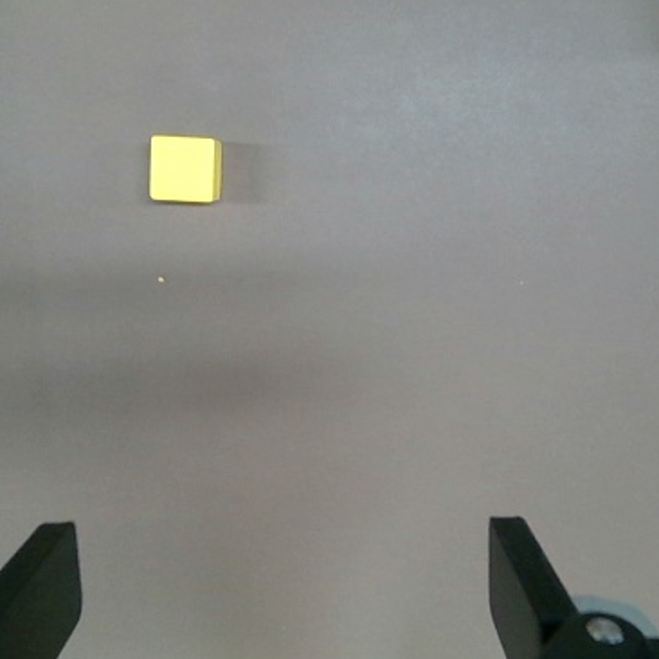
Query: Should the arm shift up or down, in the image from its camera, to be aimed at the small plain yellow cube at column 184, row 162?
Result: up
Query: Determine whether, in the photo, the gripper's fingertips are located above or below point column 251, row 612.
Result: above
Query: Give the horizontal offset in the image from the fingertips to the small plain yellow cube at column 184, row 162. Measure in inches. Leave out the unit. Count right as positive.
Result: -4
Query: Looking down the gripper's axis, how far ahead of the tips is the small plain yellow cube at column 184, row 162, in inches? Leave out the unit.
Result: 15
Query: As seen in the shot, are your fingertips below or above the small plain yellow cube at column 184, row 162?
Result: below
